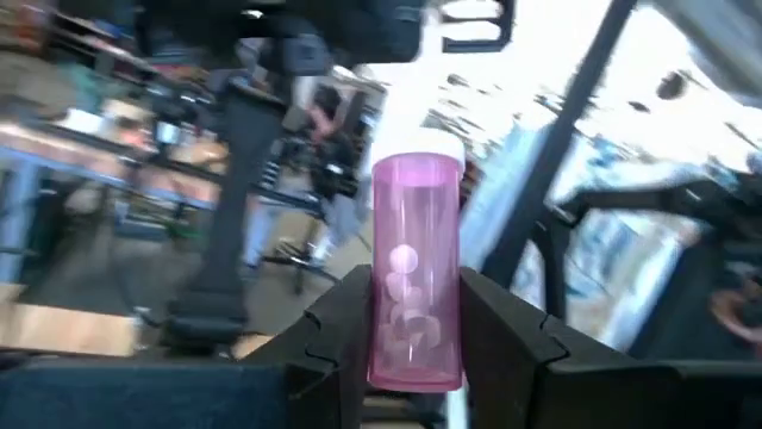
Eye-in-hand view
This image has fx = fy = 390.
- What would the pink bottle measure tip to tip? [mm] No need to be exact. Digits only.
= 64
- How far away does the white cap sit from the point where this was shot? [mm] No need to be exact. Digits only.
= 101
- For my lab report, what is the width of the pink bottle? [mm] No need to be exact. Digits only.
= 22
